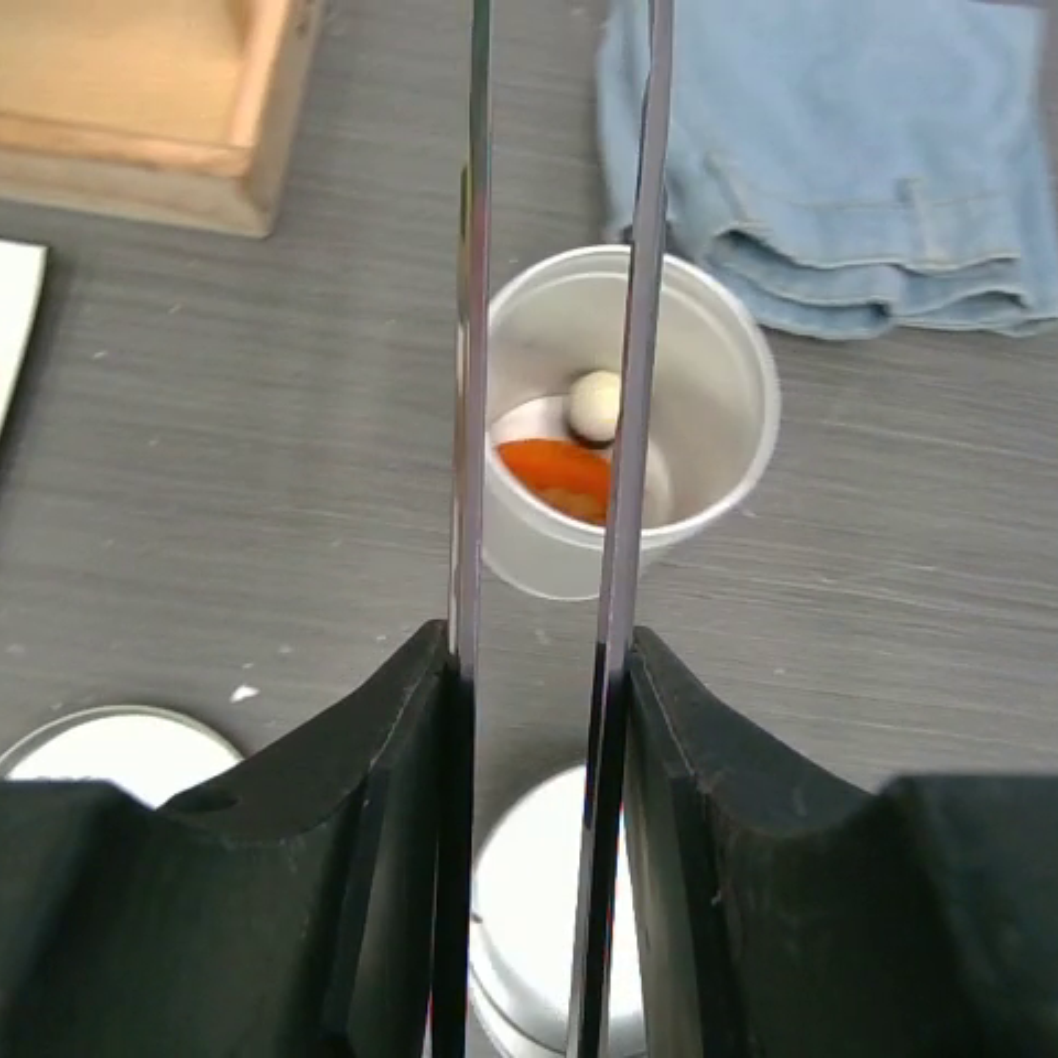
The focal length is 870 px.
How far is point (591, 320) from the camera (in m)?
0.354
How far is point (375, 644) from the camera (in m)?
0.414
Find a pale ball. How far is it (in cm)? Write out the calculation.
Location: (596, 402)
Endpoints: (594, 373), (594, 444)
Apparent span = 444 - 373 = 71 px
True span: about 3.3 cm
Distance = focal length * true span / apparent span = 870 * 3.3 / 71 = 40.4 cm
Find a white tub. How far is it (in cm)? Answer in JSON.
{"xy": [728, 422], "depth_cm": 33.3}
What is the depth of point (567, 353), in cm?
38.6
